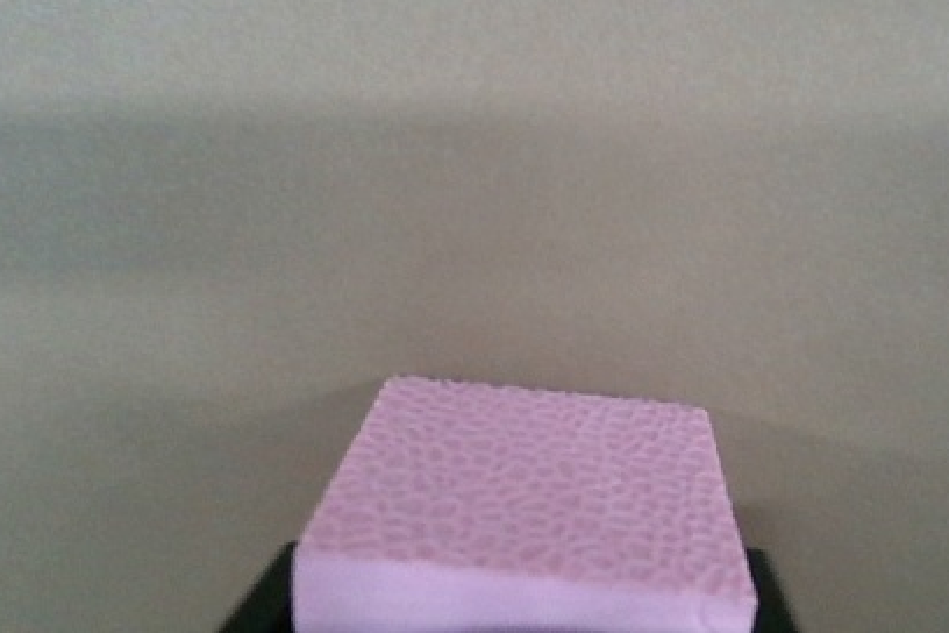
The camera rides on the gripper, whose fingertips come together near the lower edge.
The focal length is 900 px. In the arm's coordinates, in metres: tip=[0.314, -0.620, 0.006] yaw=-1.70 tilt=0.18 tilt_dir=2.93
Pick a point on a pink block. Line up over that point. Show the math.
Pink block: pixel (515, 506)
Going straight down, the gripper lands at: (525, 611)
Gap right in the image ≈ 0.001 m
Gap up in the image ≈ 0.035 m
Image right, in the arm's axes = (cos(yaw), sin(yaw)) = (cos(-1.70), sin(-1.70)) = (-0.129, -0.992)
Image up, in the arm's axes = (-sin(yaw), cos(yaw)) = (0.992, -0.129)
Move = gap right × image right + gap up × image up = 0.001 × (-0.129, -0.992) + 0.035 × (0.992, -0.129) = (0.035, -0.006) m
New position = tip + move = (0.314, -0.620) + (0.035, -0.006) = (0.349, -0.626) m
Distance to move = √(0.035² + (-0.006)²) = 0.036 m
Lined up before the move (within 0.02 m)? 0.036 ≥ 0.02, so no
